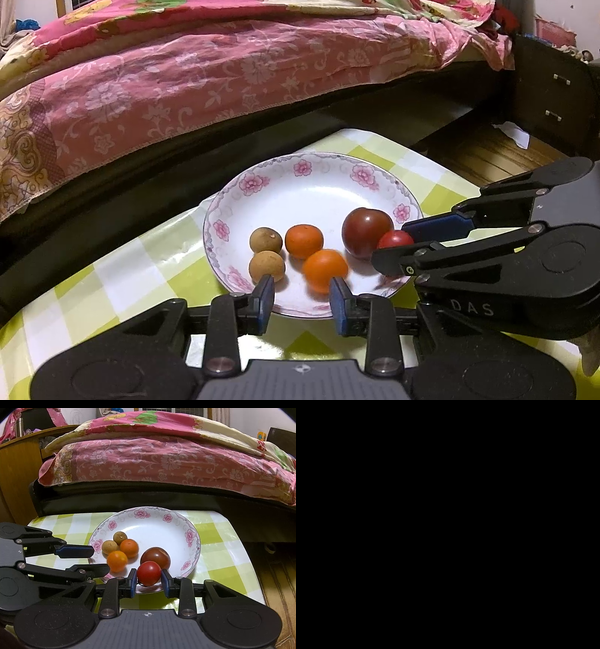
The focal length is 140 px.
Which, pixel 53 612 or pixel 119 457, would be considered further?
pixel 119 457

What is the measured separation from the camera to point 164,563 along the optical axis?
175mm

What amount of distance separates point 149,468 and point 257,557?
66.5cm

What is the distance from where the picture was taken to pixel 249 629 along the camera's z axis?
0.034 m

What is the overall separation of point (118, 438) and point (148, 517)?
0.691 ft

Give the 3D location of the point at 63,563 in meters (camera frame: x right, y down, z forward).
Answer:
(-0.163, 0.046, 0.220)

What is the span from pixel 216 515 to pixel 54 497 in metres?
0.438

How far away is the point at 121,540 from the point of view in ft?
0.741

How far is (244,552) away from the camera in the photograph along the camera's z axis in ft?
0.715

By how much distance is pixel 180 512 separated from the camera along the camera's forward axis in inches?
11.82

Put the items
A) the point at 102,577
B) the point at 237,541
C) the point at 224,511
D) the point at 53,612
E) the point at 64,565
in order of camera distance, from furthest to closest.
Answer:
the point at 224,511, the point at 237,541, the point at 64,565, the point at 102,577, the point at 53,612

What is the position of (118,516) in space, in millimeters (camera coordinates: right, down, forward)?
(-64, -45, 266)

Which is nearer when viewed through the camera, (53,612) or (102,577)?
(53,612)

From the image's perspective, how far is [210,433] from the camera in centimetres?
25.1

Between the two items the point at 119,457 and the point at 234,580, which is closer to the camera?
the point at 234,580

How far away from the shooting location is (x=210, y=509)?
0.306 meters

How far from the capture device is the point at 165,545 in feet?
0.780

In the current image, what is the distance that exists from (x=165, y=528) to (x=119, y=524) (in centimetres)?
9.1

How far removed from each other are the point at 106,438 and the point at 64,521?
0.774 feet

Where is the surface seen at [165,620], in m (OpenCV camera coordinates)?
(0.007, 0.034, 0.049)

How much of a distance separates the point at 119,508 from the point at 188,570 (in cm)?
22.4

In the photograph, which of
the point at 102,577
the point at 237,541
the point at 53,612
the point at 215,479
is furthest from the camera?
the point at 215,479

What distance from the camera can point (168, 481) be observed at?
281mm
